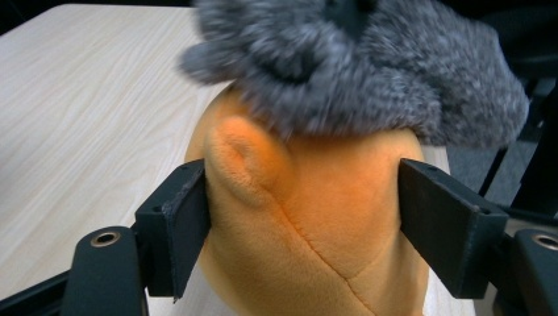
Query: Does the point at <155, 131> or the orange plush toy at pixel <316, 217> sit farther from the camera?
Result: Between the point at <155, 131> and the orange plush toy at pixel <316, 217>, the object deeper in the scene is the point at <155, 131>.
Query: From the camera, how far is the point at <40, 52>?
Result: The depth of the point at <40, 52> is 38.4cm.
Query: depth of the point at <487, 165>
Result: The z-distance from the camera to the point at <487, 165> is 101.2cm.
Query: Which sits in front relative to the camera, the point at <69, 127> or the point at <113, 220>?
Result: Of the point at <69, 127> and the point at <113, 220>, the one in front from the camera's view is the point at <113, 220>.
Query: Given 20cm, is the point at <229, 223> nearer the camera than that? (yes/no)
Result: Yes.
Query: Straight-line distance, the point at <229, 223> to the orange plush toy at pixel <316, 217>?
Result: The straight-line distance between the point at <229, 223> and the orange plush toy at pixel <316, 217> is 2.6cm.
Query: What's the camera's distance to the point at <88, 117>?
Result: From the viewpoint of this photo, the point at <88, 117> is 28.4cm away.
